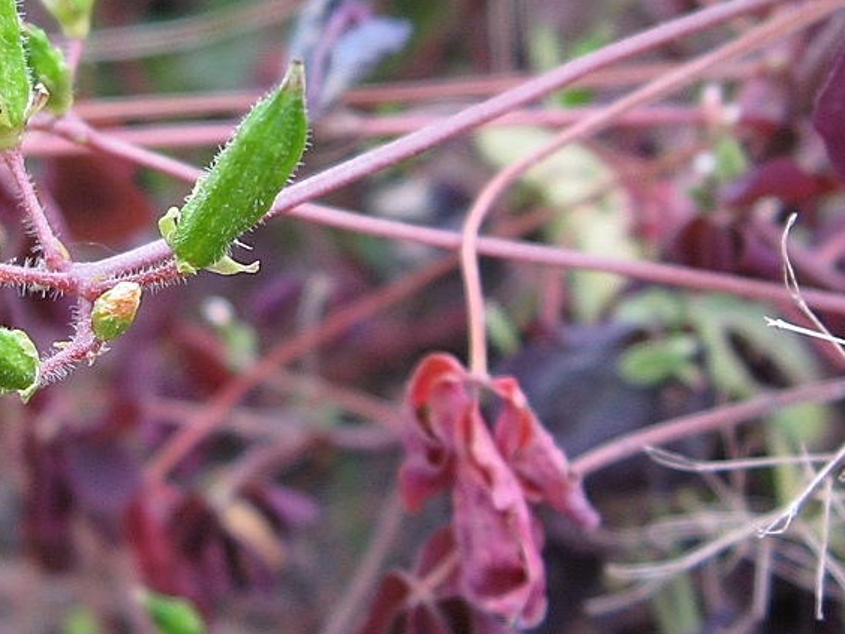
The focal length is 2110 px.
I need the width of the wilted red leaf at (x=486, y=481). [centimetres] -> ~0.9 cm
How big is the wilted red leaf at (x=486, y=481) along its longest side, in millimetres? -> ~15 mm
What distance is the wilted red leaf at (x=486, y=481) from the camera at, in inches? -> ~4.4 in
